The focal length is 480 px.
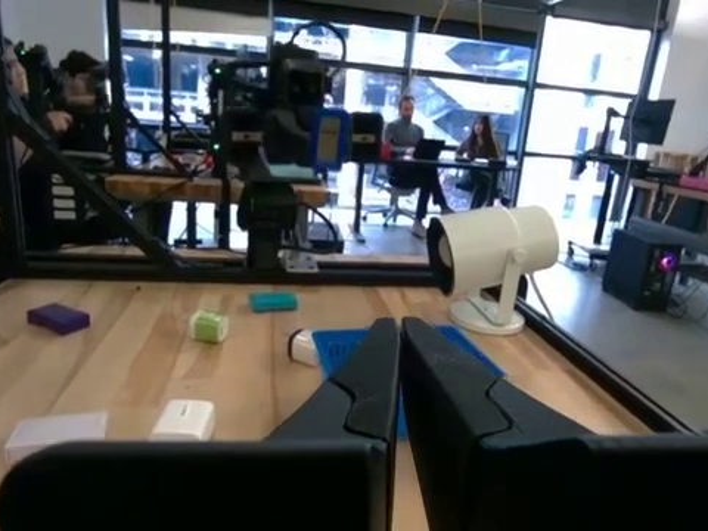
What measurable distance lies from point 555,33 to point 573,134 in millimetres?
867

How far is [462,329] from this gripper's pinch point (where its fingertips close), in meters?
0.558

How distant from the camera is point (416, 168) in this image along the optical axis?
3685 millimetres

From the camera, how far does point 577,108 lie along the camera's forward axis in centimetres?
412.9

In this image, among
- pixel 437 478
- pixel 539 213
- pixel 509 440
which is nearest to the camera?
pixel 509 440

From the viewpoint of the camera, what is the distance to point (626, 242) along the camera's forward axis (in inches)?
123.84

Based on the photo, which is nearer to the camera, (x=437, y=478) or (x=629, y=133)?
(x=437, y=478)

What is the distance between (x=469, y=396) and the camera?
6.8cm

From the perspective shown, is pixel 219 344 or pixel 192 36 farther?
pixel 192 36

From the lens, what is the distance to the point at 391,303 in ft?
2.367

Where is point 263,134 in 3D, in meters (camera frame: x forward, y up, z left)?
(0.529, 0.144, 0.100)

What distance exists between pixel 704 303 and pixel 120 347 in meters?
3.607

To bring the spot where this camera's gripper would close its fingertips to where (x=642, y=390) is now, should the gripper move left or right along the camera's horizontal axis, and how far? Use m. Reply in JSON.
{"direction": "right", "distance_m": 0.291}

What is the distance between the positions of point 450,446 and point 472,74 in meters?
4.412

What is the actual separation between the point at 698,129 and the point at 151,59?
13.669 ft

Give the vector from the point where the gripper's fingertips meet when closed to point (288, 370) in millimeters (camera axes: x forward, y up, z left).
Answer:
(400, -94, 82)

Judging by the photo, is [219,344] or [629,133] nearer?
[219,344]

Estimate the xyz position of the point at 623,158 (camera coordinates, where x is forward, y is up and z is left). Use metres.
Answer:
(3.439, 0.781, -1.968)

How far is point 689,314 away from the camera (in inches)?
117.49

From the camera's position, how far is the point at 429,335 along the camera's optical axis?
0.095 meters

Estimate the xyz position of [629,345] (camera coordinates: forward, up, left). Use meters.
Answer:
(2.515, -0.429, -1.466)

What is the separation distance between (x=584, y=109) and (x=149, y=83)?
3.546 meters

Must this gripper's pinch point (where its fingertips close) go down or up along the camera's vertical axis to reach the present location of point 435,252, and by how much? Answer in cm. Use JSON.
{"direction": "up", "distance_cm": 3.5}

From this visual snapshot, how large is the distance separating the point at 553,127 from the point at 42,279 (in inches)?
168.99

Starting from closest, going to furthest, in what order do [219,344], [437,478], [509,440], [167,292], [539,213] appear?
[509,440]
[437,478]
[219,344]
[539,213]
[167,292]

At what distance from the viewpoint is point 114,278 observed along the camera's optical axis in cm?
72.2

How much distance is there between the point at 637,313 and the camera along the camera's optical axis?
9.779 feet
